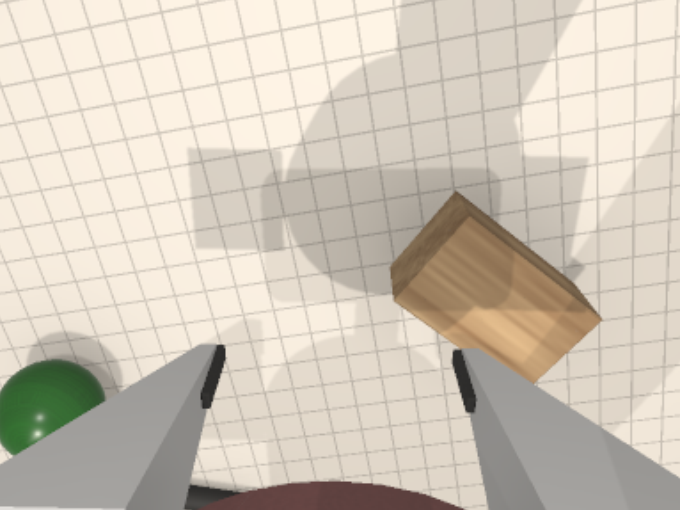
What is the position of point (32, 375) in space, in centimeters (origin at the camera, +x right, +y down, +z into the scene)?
(-11.2, 4.4, 21.8)

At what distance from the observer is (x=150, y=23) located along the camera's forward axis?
0.644 ft

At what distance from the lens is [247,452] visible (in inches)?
10.17

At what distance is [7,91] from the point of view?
0.205 meters

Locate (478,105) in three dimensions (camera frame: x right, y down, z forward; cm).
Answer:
(4.6, -4.9, 20.2)

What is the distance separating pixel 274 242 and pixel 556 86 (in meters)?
0.110

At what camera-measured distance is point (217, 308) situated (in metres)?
0.233

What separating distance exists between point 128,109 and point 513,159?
13.2cm

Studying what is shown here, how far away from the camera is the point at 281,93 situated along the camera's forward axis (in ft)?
0.665

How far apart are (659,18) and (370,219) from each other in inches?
4.33

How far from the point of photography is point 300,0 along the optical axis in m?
0.192

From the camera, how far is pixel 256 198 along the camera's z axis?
0.710 feet

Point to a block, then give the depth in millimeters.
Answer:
(490, 292), 193 millimeters

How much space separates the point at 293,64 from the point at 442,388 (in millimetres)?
136

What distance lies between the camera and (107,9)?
0.195 metres

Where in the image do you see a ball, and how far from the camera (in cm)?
(43, 402), 21.2 cm
